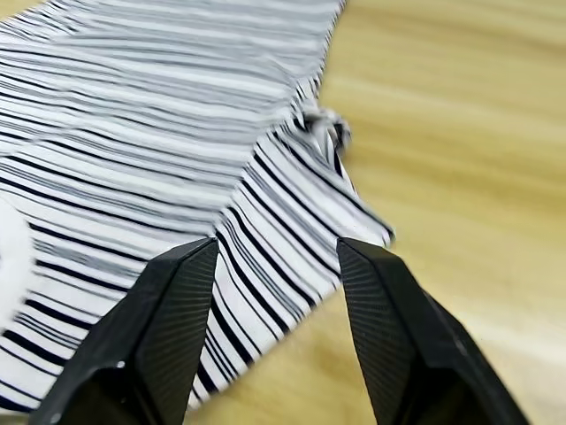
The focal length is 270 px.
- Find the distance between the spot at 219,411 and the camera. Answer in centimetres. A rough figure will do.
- It's 11cm away.
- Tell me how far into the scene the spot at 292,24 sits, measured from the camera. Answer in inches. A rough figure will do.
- 10in, roughly.
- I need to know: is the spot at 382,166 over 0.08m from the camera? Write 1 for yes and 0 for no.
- 1
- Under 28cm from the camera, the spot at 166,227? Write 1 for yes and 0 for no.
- 1
